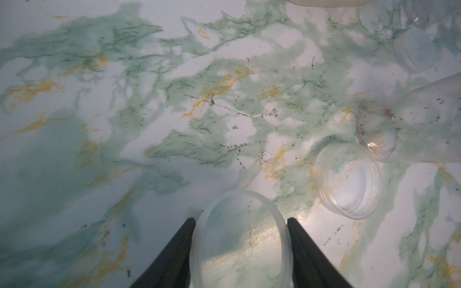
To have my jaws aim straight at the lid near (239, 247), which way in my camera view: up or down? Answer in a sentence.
Pointing the TCP at the lid near (239, 247) means moving it in the image down.

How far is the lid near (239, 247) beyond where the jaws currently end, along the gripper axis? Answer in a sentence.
Along where the gripper points, the separation between its tips and the lid near (239, 247) is 0.6 inches.

